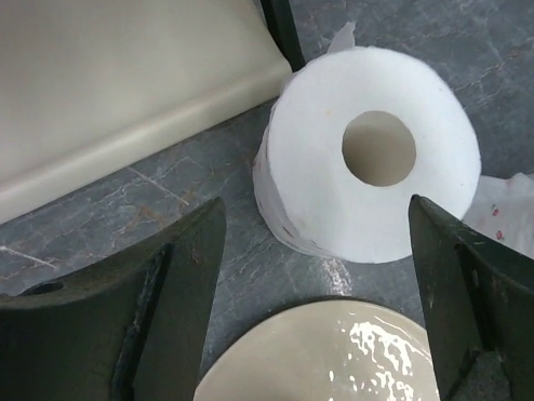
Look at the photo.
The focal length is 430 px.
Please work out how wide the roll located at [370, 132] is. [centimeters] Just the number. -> 10.9
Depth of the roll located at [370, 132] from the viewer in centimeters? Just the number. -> 22.1
